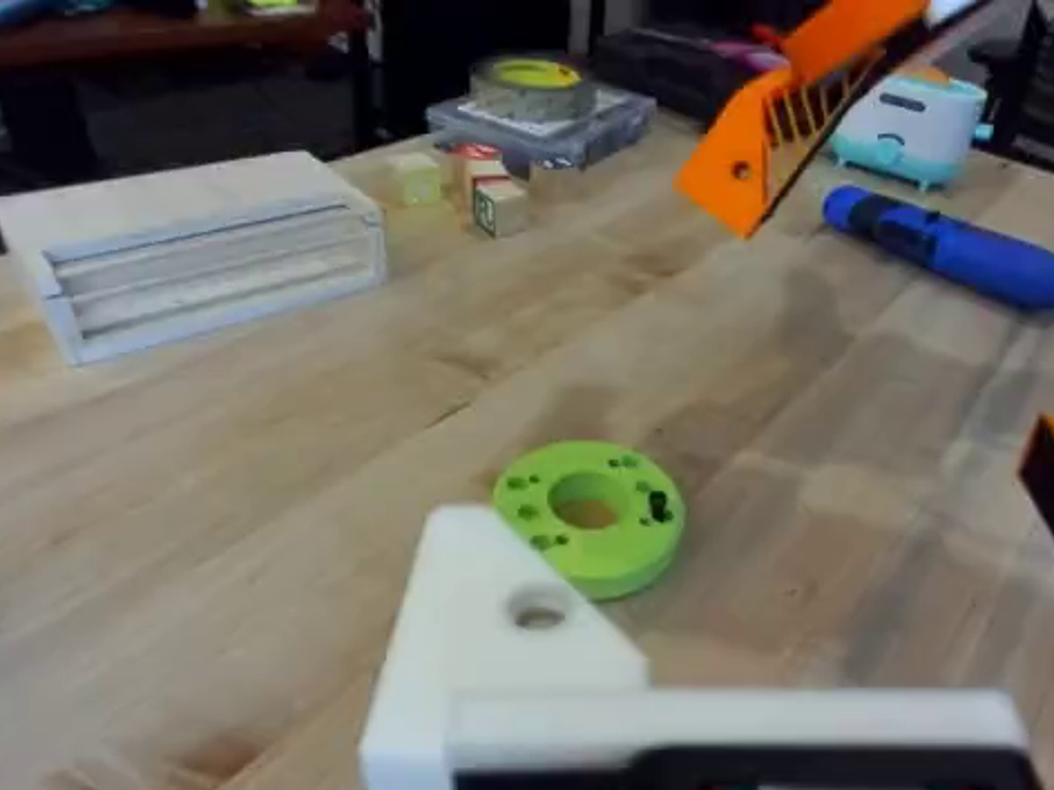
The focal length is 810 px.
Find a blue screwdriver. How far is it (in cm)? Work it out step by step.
Location: (1003, 266)
Opposite edges: (951, 277), (968, 224)
Size in pixels = √((968 - 951)² + (277 - 224)²) = 56 px
Actual size ≈ 4.2 cm
Depth = focal length × actual size / size in pixels = 810 × 4.2 / 56 = 60.8 cm
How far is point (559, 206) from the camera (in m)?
0.666
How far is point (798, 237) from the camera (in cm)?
67.3
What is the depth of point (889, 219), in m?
0.642
